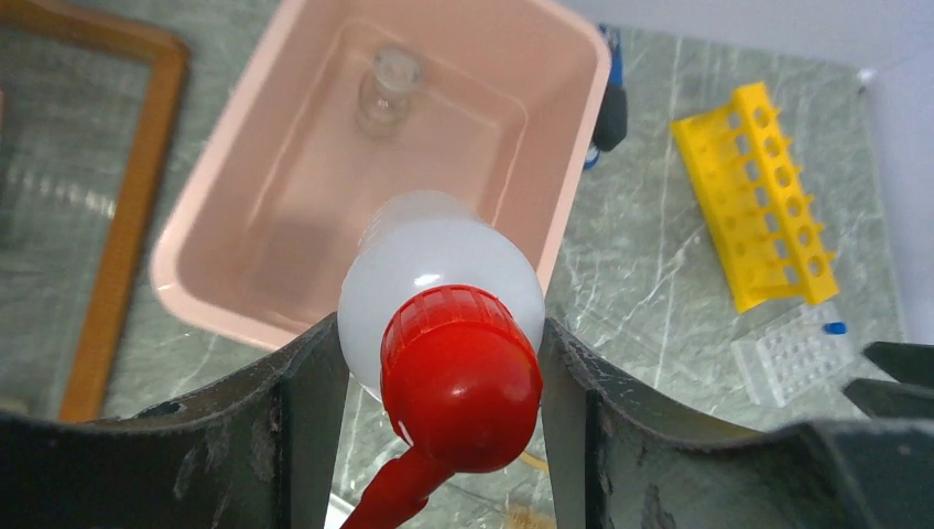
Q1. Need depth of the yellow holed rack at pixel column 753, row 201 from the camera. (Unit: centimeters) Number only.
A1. 54.7

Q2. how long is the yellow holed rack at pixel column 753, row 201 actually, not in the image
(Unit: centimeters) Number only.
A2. 21.4

